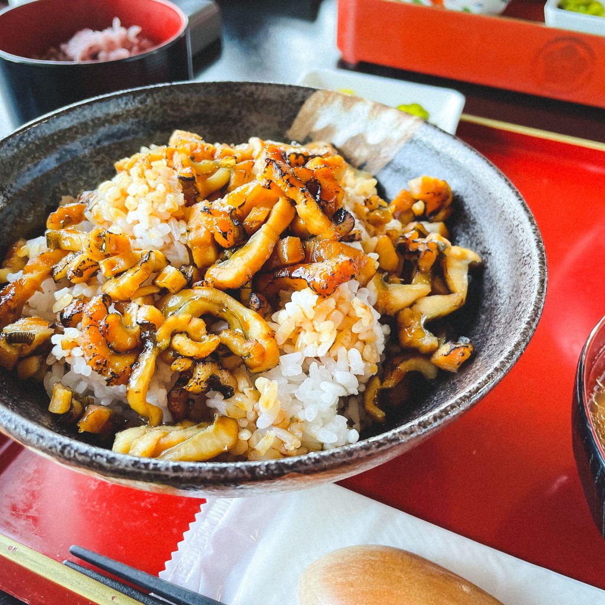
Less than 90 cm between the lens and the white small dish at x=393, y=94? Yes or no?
Yes
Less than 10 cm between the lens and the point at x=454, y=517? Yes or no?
No
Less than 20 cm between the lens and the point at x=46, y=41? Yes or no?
No
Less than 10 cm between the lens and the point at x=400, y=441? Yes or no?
No
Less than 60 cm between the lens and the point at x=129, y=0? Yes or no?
Yes
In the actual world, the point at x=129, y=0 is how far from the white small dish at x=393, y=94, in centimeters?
14
